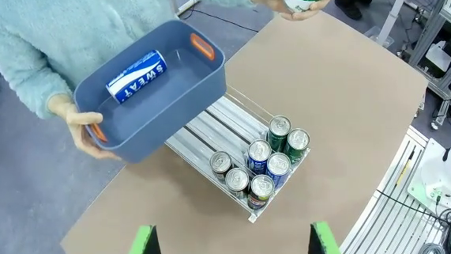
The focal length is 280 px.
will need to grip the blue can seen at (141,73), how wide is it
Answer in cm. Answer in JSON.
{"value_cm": 5.5}
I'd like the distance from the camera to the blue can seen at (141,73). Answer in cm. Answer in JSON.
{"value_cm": 59.7}
